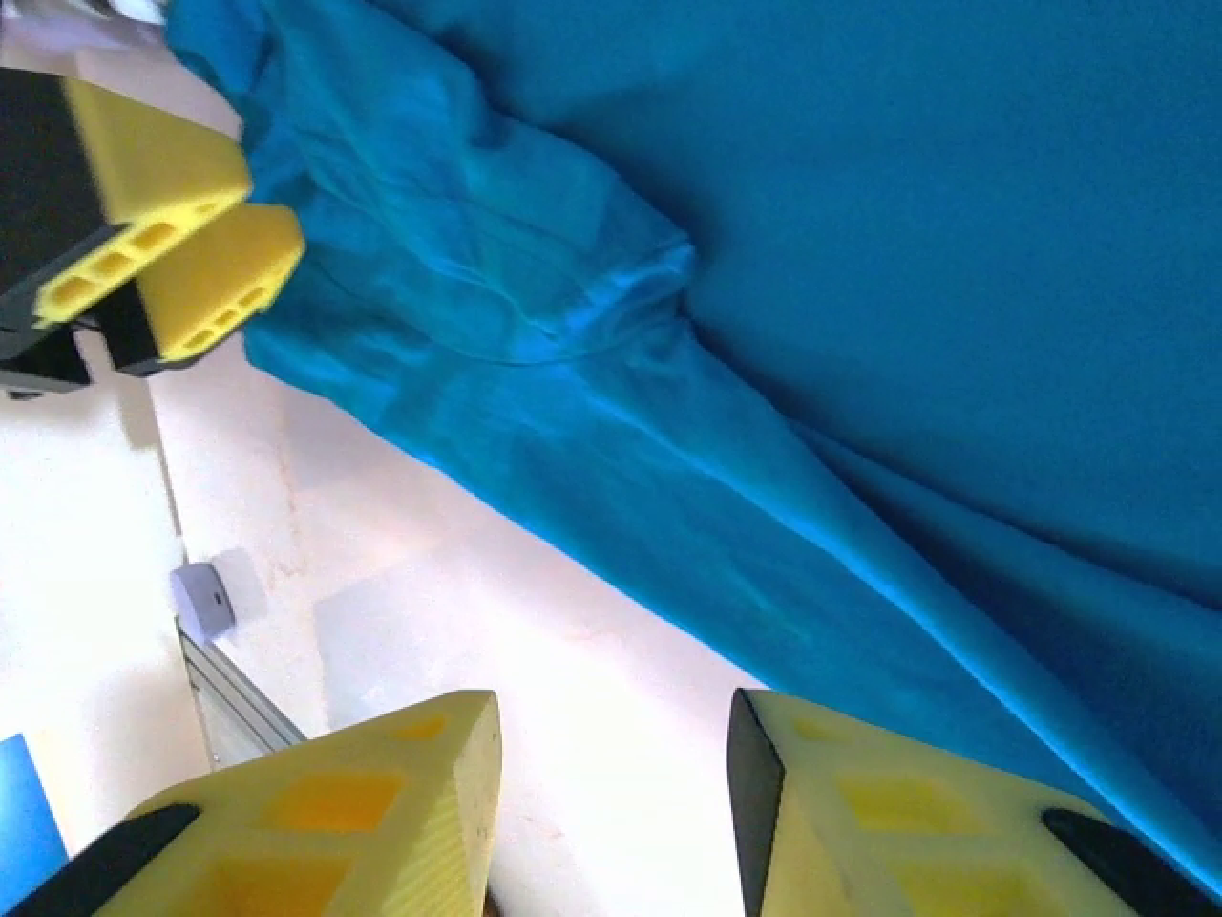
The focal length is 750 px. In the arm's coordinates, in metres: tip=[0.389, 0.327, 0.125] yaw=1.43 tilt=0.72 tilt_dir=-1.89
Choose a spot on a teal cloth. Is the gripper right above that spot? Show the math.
Teal cloth: at (884, 428)
Where the gripper would land: (922, 489)
Error right in the image ~ -0.011 m
Error up in the image ~ 0.013 m
Image right, in the arm's axes = (cos(yaw), sin(yaw)) = (cos(1.43), sin(1.43)) = (0.140, 0.990)
Image up, in the arm's axes = (-sin(yaw), cos(yaw)) = (-0.990, 0.140)
Move = error right * image right + error up * image up = -0.011 * (0.140, 0.990) + 0.013 * (-0.990, 0.140) = (-0.014, -0.009) m
New position = tip + move = (0.389, 0.327) + (-0.014, -0.009) = (0.375, 0.318) m
Length of the move = sqrt((-0.014)**2 + (-0.009)**2) = 0.017 m
Lined up (within 0.02 m)? 0.017 < 0.02, so yes
